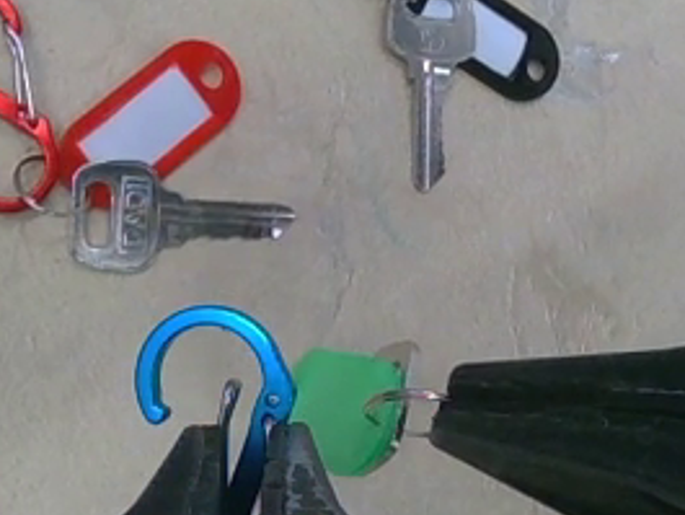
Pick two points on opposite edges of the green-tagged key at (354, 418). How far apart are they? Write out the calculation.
Real size ≈ 2.0 cm
Edge pixels: (354, 353), (354, 474)
Apparent size = 474 - 353 = 121 px
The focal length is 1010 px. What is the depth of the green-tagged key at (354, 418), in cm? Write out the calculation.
Distance = focal length * real size / apparent size = 1010 * 2.0 / 121 = 16.7 cm
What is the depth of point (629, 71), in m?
0.283
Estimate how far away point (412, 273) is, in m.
0.254
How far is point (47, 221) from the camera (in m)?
0.223
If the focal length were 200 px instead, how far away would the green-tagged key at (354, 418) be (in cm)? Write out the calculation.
Distance = focal length * real size / apparent size = 200 * 2.0 / 121 = 3.3 cm
